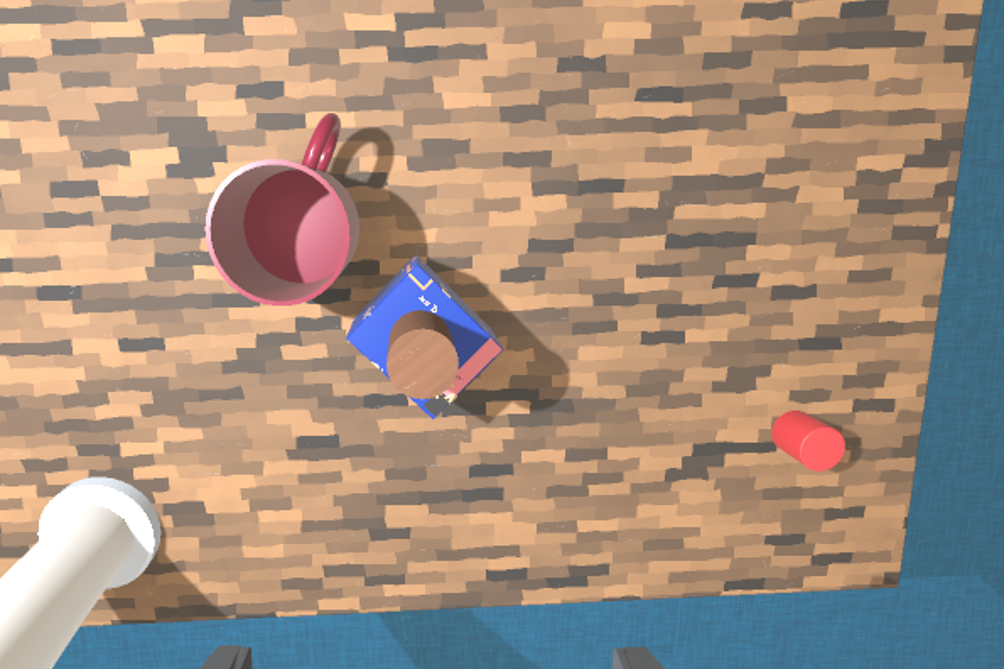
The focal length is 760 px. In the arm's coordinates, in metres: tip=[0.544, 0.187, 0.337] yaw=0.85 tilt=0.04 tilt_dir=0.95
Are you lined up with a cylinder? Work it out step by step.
Cylinder: pixel (421, 355)
Going straight down, the gripper lands at: (414, 351)
Gap right in the image ≈ 0.004 m
Gap up in the image ≈ -0.002 m
Image right, in the arm's axes = (cos(yaw), sin(yaw)) = (cos(0.85), sin(0.85)) = (0.660, 0.751)
Image up, in the arm's axes = (-sin(yaw), cos(yaw)) = (-0.751, 0.660)
Move = gap right * image right + gap up * image up = 0.004 * (0.660, 0.751) + (-0.002) * (-0.751, 0.660) = (0.004, 0.002) m
Target = tip + move = (0.544, 0.187) + (0.004, 0.002) = (0.548, 0.189) m
Length of the move = sqrt(0.004^2 + 0.002^2) = 0.004 m
Lined up (within 0.02 m)? 0.004 < 0.02, so yes
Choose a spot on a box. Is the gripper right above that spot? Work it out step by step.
Box: pixel (437, 303)
Going straight down, the gripper lands at: (414, 351)
Gap right in the image ≈ 0.016 m
Gap up in the image ≈ 0.018 m
Image right, in the arm's axes = (cos(yaw), sin(yaw)) = (cos(0.85), sin(0.85)) = (0.660, 0.751)
Image up, in the arm's axes = (-sin(yaw), cos(yaw)) = (-0.751, 0.660)
Move = gap right * image right + gap up * image up = 0.016 * (0.660, 0.751) + 0.018 * (-0.751, 0.660) = (-0.003, 0.024) m
Target = tip + move = (0.544, 0.187) + (-0.003, 0.024) = (0.541, 0.211) m
Length of the move = sqrt((-0.003)^2 + 0.024^2) = 0.024 m
Lined up (within 0.02 m)? 0.024 >= 0.02, so no
